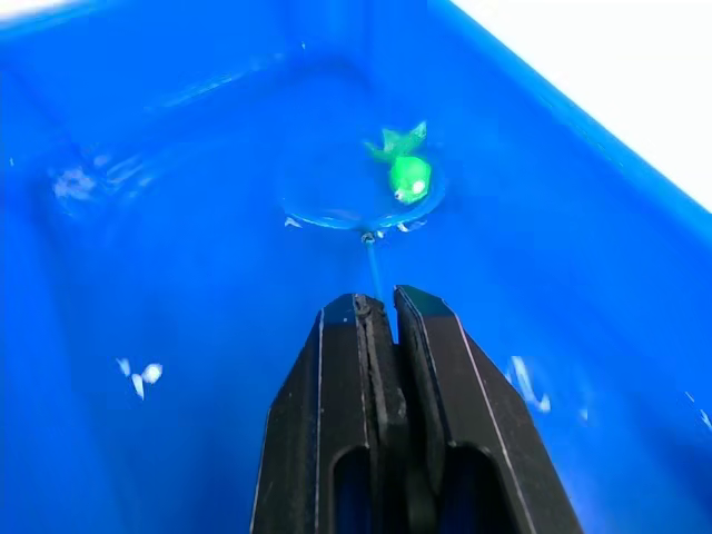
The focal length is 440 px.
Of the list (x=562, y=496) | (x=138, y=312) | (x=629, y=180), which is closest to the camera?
(x=562, y=496)

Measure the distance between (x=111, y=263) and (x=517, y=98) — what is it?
0.149m

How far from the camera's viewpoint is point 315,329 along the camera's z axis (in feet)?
0.239

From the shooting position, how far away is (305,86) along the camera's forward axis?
0.202m

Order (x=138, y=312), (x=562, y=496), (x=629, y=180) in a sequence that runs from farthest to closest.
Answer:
(x=138, y=312) → (x=629, y=180) → (x=562, y=496)

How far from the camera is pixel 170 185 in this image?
0.583ft

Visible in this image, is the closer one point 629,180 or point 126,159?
point 629,180

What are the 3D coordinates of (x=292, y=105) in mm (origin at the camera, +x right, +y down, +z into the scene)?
(-29, -71, 196)

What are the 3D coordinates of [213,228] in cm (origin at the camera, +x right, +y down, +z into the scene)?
(-5.4, -1.3, 16.4)

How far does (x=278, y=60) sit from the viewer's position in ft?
0.671

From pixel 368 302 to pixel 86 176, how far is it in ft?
0.537

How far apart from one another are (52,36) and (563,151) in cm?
17.8

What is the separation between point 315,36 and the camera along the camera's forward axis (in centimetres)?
20.3

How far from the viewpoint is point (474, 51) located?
13.5 cm

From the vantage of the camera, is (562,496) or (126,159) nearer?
(562,496)

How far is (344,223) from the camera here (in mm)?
155

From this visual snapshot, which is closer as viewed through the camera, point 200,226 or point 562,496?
point 562,496

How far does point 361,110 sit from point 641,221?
0.391ft

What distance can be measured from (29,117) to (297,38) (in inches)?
4.55

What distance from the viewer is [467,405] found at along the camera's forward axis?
0.060 metres

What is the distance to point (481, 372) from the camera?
0.065m

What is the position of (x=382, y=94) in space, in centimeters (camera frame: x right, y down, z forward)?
(1.1, -7.3, 18.7)

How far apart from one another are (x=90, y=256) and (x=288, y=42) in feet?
0.418
